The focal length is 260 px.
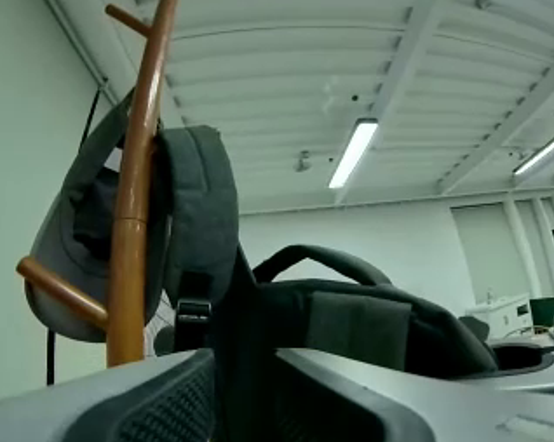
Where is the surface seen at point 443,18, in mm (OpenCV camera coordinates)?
(1238, -1442, 1490)

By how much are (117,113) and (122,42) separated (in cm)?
153.8

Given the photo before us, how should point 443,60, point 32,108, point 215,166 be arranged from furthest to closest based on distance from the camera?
point 443,60 → point 32,108 → point 215,166

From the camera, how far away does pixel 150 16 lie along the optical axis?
129.3 cm

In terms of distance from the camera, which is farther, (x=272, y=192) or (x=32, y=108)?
(x=272, y=192)

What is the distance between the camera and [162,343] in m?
0.735

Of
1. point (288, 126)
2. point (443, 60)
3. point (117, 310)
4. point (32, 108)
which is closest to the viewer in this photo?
point (117, 310)

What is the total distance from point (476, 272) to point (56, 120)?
17.593 ft

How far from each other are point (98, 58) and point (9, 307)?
4.658ft

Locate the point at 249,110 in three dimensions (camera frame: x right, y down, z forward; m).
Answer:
(-0.227, -0.999, 2.256)

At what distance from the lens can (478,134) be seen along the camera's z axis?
112.23 inches

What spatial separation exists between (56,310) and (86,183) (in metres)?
0.135

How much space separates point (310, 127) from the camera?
8.479ft

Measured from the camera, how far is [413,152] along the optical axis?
3.116 metres

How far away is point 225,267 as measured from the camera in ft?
0.625

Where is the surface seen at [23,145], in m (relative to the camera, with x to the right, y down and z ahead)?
(-1.015, -0.320, 0.758)

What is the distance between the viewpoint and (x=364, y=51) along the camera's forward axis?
5.856 feet

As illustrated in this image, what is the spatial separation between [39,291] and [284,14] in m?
1.927

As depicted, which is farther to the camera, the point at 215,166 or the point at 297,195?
the point at 297,195

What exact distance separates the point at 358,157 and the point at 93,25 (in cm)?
238.0

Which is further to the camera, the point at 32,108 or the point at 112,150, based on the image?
the point at 32,108

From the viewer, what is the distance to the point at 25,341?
69.4 centimetres

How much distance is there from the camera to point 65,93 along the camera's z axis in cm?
100.5
